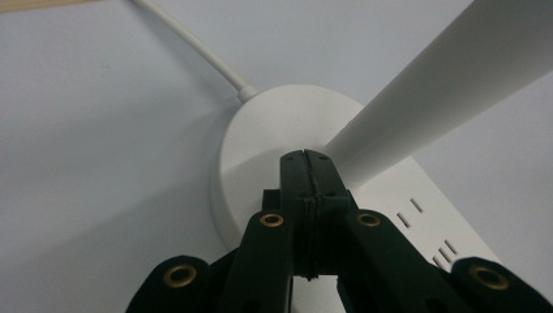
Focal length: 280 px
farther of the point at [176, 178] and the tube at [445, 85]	The point at [176, 178].
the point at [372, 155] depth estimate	8.1 cm.
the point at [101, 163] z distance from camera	12.4 cm.
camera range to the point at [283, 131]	12.7 cm.
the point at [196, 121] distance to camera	15.0 cm.
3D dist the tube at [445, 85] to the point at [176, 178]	11.2 cm.
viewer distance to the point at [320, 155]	9.5 cm.
